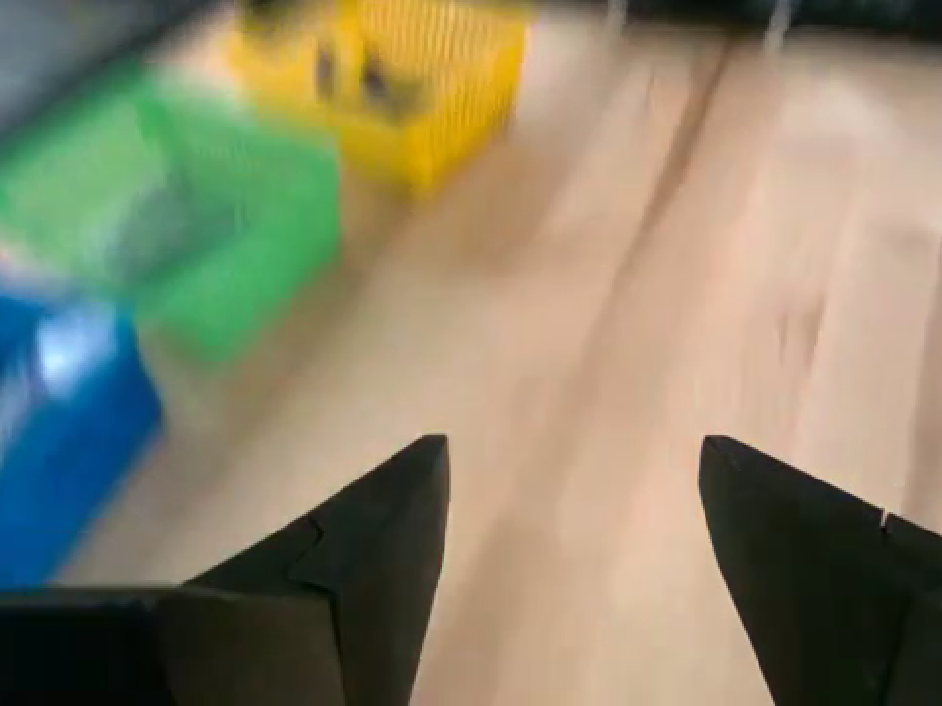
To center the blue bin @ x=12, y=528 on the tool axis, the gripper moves 178mm to the left and 68mm down.
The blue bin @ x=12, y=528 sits 207mm from the gripper's fingertips.
